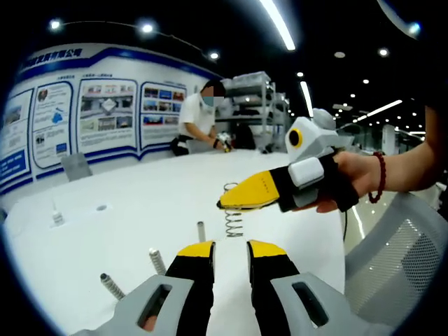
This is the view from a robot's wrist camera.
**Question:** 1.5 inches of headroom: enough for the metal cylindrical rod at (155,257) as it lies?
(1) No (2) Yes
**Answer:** (1)

